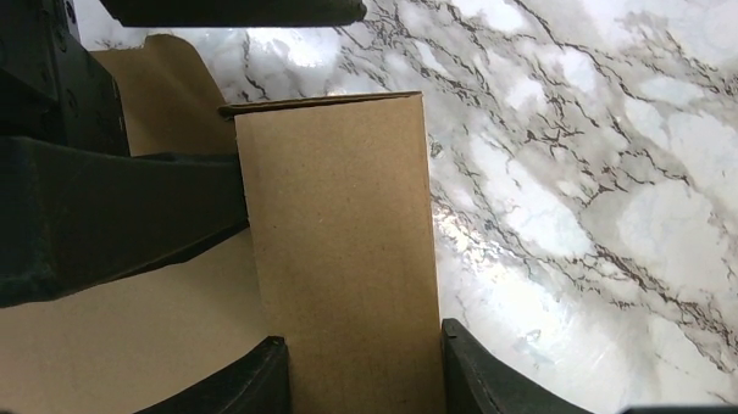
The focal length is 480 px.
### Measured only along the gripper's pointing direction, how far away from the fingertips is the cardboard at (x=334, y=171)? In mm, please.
Moving straight along its axis, the tool tip reaches the level of the cardboard at (x=334, y=171) after 11 millimeters.

